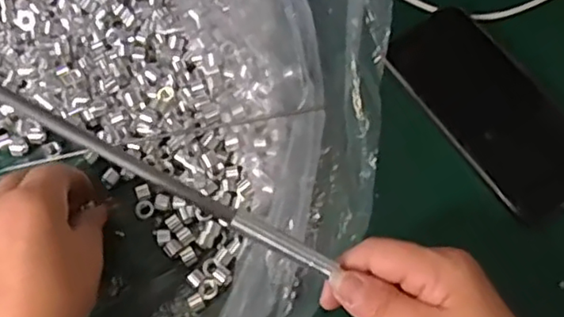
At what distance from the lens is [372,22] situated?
1.390 feet

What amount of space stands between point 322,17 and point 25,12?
0.21m

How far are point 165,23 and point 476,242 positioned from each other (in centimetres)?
26.8

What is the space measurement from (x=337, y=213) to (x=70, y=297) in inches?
6.90

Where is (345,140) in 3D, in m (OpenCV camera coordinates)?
(0.042, -0.012, 0.421)

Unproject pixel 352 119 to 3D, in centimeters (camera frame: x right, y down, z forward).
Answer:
(4.6, -2.6, 41.9)

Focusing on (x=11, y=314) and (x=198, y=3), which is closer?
(x=11, y=314)

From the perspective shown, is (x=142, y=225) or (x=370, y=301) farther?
(x=142, y=225)

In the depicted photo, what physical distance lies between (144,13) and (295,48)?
0.11m

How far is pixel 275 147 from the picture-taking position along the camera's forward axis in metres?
0.42

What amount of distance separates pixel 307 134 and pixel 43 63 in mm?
193

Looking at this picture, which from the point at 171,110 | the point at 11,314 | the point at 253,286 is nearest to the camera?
the point at 11,314

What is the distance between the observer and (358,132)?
16.27 inches

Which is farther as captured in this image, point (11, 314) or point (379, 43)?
point (379, 43)

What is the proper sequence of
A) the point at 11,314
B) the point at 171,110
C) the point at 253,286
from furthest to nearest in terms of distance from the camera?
1. the point at 171,110
2. the point at 253,286
3. the point at 11,314

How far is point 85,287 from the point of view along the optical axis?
34.2cm

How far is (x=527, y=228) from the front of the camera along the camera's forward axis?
0.42 meters

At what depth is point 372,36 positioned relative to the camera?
16.68 inches

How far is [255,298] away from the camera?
0.39 metres

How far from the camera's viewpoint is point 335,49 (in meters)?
0.45

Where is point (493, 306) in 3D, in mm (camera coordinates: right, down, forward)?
(107, 75, 325)

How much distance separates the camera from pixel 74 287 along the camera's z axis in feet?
1.09

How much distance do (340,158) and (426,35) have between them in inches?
4.63
